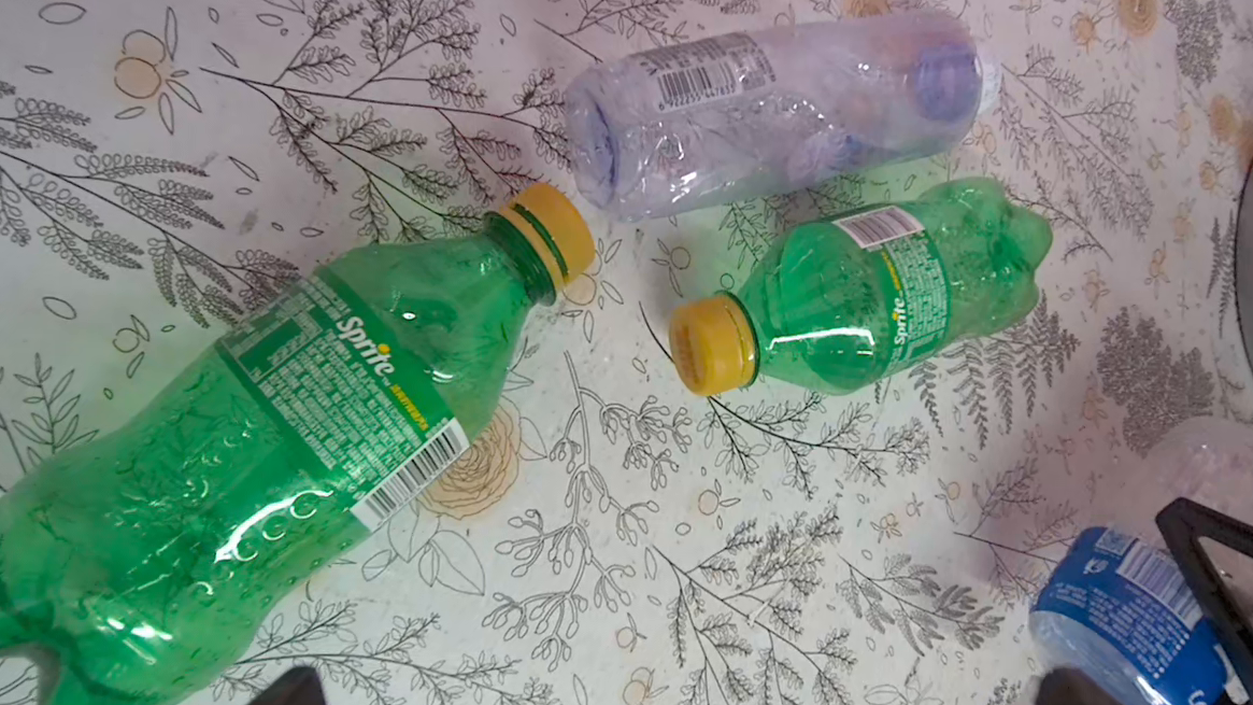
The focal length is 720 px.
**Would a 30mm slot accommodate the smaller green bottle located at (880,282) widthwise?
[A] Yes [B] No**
[B] No

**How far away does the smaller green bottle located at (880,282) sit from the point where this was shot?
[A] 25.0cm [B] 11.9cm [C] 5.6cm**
[A] 25.0cm

